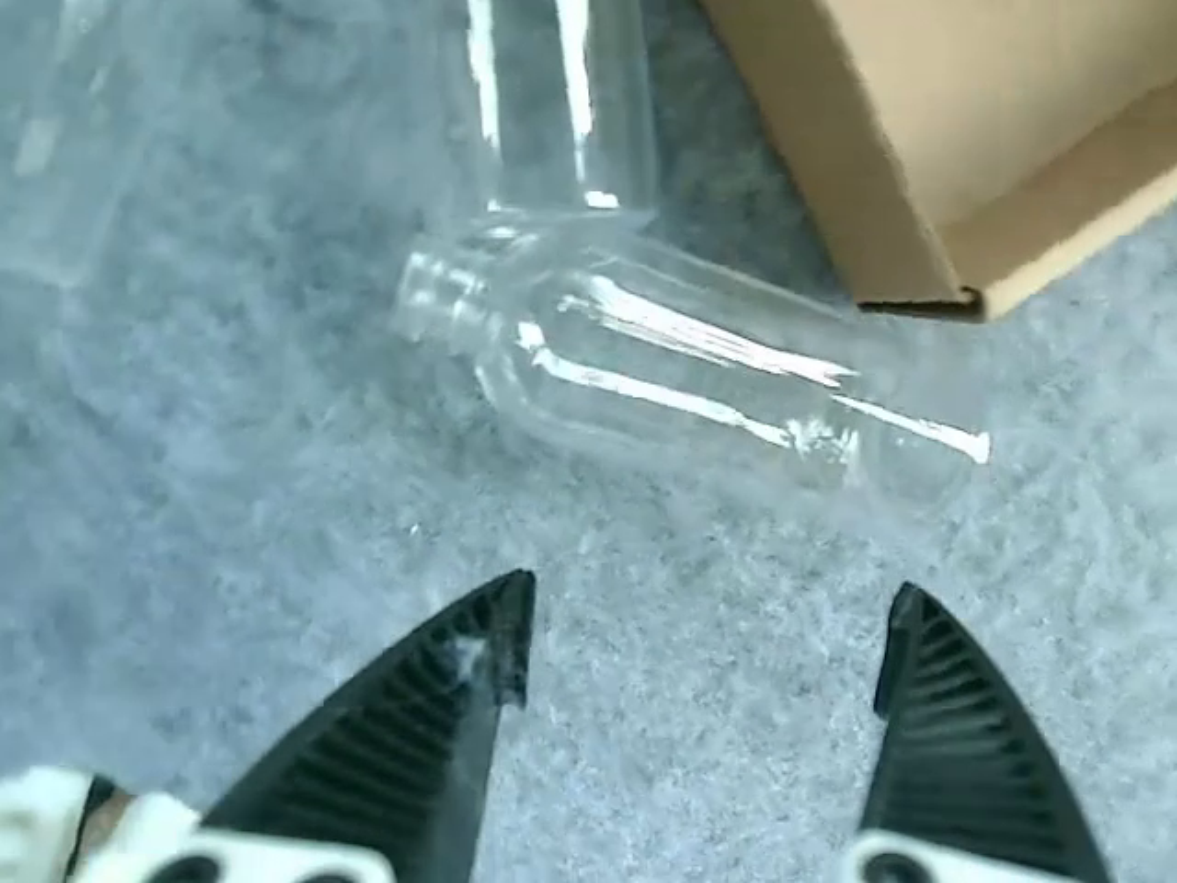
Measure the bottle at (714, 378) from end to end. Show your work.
Real span ≈ 13.7 cm
Edge pixels: (403, 275), (973, 465)
Span in the image = √((973 - 403)² + (465 - 275)²) = 601 px
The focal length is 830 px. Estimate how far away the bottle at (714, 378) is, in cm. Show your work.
Depth = focal length × real span / span in the image = 830 × 13.7 / 601 = 18.9 cm
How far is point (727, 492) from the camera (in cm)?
18.4
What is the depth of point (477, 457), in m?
0.17
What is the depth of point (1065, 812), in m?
0.08
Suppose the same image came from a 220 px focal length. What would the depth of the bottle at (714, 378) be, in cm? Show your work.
Depth = focal length × real span / span in the image = 220 × 13.7 / 601 = 5.0 cm
